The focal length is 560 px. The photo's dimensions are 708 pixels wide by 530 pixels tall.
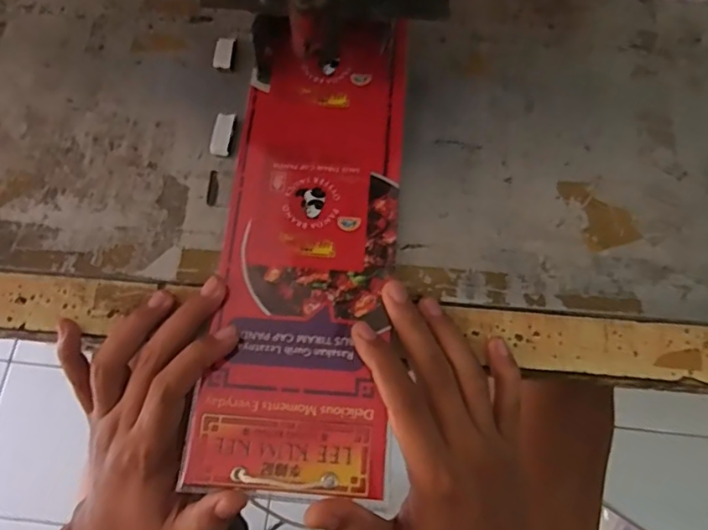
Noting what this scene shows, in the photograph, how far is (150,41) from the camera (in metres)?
0.404

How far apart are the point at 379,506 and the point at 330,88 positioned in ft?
0.867

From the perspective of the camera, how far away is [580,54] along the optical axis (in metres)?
0.398

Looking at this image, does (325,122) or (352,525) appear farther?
(325,122)

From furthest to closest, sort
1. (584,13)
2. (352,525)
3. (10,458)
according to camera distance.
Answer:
(10,458) → (584,13) → (352,525)

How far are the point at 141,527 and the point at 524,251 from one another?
0.901 ft

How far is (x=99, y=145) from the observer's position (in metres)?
0.372

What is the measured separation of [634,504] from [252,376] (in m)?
1.084

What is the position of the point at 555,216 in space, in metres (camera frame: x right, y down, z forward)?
(0.126, -0.030, 0.352)

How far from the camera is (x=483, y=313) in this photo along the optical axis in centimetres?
33.5

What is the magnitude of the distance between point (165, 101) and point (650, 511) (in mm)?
1181

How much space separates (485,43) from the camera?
40.1 cm

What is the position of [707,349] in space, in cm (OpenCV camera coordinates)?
(20.5, 4.9, 32.7)

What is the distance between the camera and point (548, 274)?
337 mm

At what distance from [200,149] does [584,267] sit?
25.4 cm

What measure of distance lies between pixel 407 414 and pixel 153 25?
1.078ft

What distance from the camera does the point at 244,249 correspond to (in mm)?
340

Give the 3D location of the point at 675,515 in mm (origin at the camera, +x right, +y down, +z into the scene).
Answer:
(635, 494, 1109)

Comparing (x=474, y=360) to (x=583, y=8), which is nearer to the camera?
(x=474, y=360)

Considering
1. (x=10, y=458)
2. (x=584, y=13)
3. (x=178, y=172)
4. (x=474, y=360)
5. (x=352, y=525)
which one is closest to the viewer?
(x=352, y=525)

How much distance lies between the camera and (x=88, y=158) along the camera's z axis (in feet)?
1.210

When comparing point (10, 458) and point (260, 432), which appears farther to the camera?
point (10, 458)

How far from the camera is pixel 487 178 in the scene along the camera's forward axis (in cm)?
36.2
